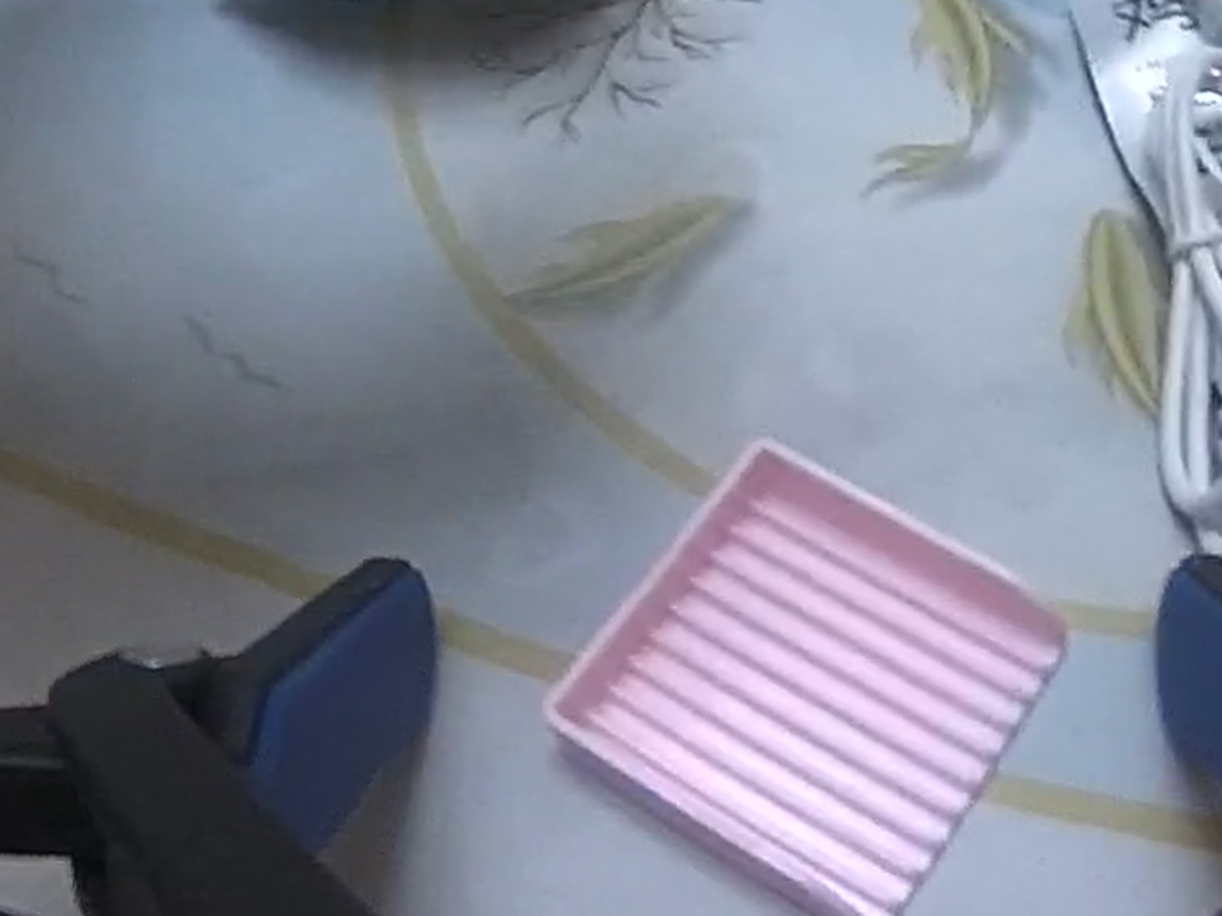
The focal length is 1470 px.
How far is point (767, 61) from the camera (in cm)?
22.4
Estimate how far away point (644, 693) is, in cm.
15.4
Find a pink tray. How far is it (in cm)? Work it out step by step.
Pixel: (807, 716)
Opposite edges: (647, 576), (984, 792)
Size in the image = sqrt((984 - 647)**2 + (792 - 576)**2) = 400 px
True size ~ 4.4 cm
Depth = focal length * true size / size in the image = 1470 * 4.4 / 400 = 16.2 cm
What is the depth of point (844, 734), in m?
0.153
